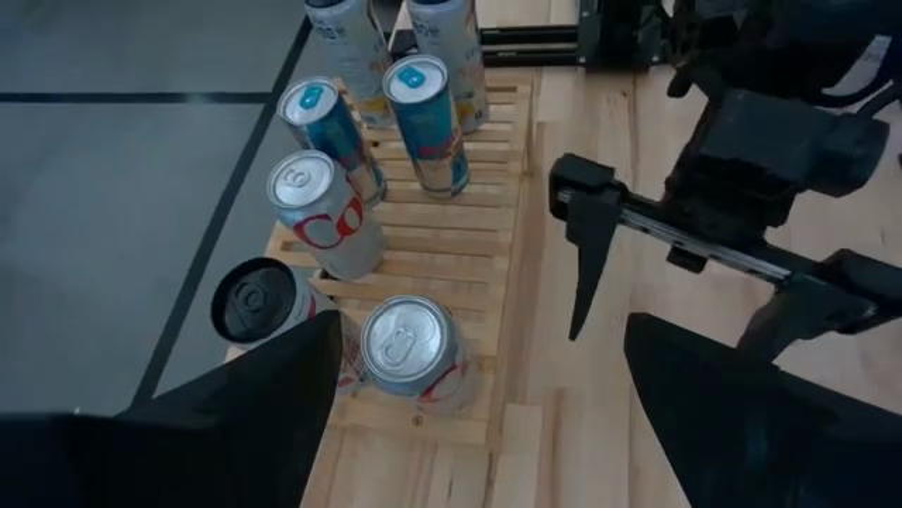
Q1. how far left or right do the fingers have to go to be in line with the silver Diet Coke can at [268, 298]
[cm]
A1. 11.9 cm to the left

Q2. Where is the blue can at [314, 112] vertically relative to where my hand is pointing, in the wrist camera image, in cm?
A2. 4.1 cm up

Q3. hmm, the blue can at [314, 112]... left of my hand or right?
A3. left

Q4. How much distance separates the camera from the blue can at [314, 112], in cm?
A4. 36.0 cm

